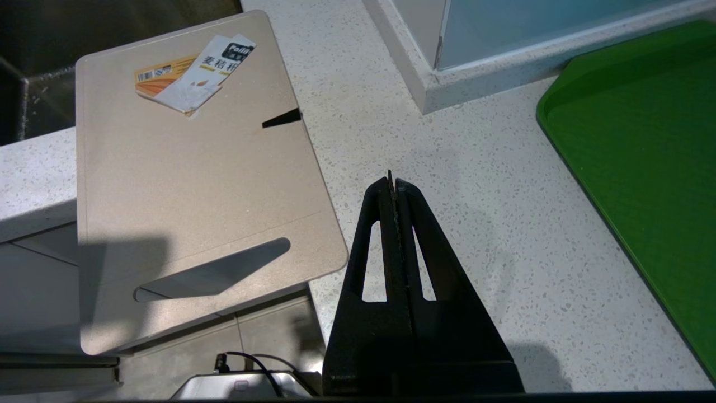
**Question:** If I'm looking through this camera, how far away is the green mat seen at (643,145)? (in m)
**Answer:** 0.381 meters.

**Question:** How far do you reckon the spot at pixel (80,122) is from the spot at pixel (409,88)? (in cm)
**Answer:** 39.5 centimeters.

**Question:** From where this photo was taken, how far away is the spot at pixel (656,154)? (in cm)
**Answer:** 37.6 centimeters.

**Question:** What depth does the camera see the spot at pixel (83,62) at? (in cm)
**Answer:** 47.5 centimeters.

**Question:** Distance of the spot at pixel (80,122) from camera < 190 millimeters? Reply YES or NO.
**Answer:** NO.

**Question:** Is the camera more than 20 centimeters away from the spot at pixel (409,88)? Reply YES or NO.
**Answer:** YES.

